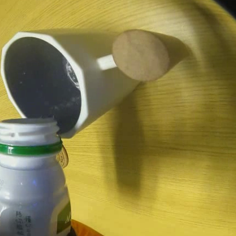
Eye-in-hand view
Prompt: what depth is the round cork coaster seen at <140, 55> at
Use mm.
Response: 87 millimetres from the camera.

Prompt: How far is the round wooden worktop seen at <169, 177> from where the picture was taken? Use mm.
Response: The depth is 245 millimetres.

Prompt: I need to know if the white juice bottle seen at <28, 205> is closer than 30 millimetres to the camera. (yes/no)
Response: no

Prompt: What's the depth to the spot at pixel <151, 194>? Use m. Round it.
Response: 0.28 metres or so.

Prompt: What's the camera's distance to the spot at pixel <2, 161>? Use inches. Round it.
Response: Approximately 3 inches.

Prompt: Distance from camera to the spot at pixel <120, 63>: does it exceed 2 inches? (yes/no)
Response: yes

